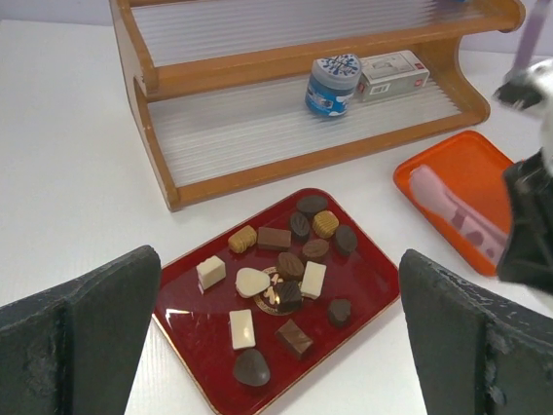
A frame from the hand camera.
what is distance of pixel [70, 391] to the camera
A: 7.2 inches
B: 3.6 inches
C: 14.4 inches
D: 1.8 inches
B
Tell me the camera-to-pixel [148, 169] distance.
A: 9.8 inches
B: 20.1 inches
B
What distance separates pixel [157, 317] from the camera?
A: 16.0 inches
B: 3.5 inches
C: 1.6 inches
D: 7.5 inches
A
